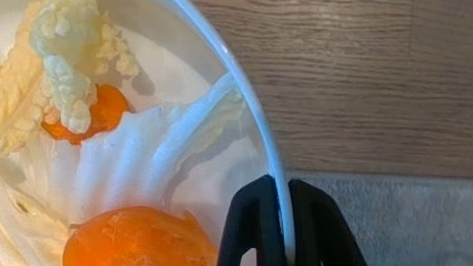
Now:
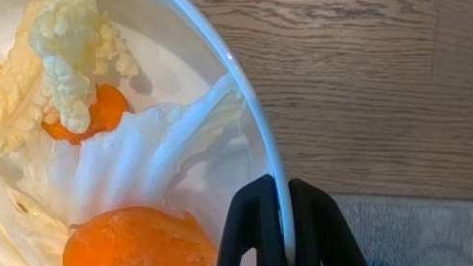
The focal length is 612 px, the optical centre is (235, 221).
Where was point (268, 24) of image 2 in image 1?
[245, 1]
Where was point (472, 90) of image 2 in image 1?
[450, 66]
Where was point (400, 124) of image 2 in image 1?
[378, 101]
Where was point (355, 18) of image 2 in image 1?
out of view
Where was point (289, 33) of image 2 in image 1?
[266, 10]
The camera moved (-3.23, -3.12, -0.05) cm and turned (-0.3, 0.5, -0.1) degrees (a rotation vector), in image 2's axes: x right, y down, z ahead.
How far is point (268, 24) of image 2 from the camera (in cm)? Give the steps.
Same point in image 1: (245, 1)
Lens distortion: small
With the camera's turn undone = (245, 1) rotated by (0.3, -0.5, 0.1) degrees = (240, -3)
Shift in x = 240 − 268 = -28 px
Pixels from centre = 240 − 235 = 5 px
Depth = (focal length × move right − pixels from centre × move ahead) ÷ shift = (612 × (-3.23) − 5 × (-0.05)) ÷ (-28) = (-1976.76 − (-0.25)) ÷ (-28) = -1976.51 ÷ (-28) = 70.6 cm
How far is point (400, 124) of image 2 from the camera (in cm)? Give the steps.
Same point in image 1: (378, 101)
Lens distortion: small
With the camera's turn undone = (378, 101) rotated by (0.3, -0.5, 0.1) degrees = (373, 98)
Shift in x = 373 − 400 = -27 px
Pixels from centre = 373 − 235 = 138 px
Depth = (focal length × move right − pixels from centre × move ahead) ÷ shift = (612 × (-3.23) − 138 × (-0.05)) ÷ (-27) = (-1976.76 − (-6.9)) ÷ (-27) = -1969.86 ÷ (-27) = 73.0 cm
